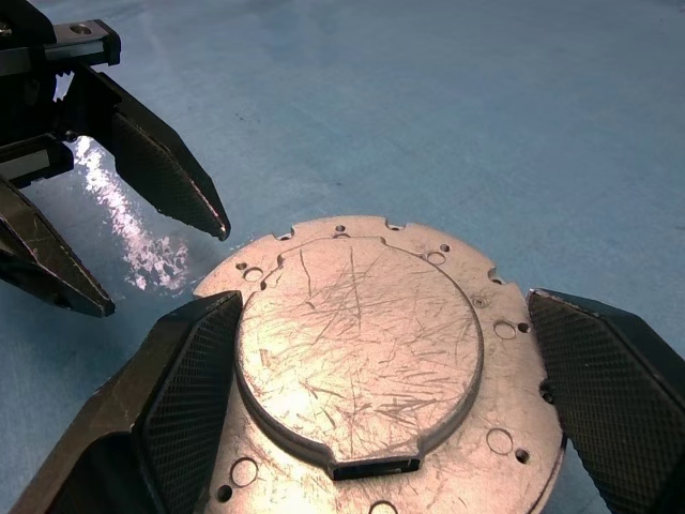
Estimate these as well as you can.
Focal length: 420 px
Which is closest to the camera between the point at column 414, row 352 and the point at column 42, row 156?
The point at column 414, row 352.
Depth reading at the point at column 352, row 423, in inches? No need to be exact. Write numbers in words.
Three inches.
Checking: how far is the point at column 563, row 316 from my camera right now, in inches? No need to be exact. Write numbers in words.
Three inches.
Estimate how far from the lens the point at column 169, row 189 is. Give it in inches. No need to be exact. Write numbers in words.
Five inches.
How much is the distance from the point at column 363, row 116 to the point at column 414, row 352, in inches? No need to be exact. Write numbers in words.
Eight inches.
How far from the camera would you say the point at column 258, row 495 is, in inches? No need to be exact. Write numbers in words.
Three inches.
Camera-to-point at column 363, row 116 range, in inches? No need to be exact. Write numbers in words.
Ten inches.
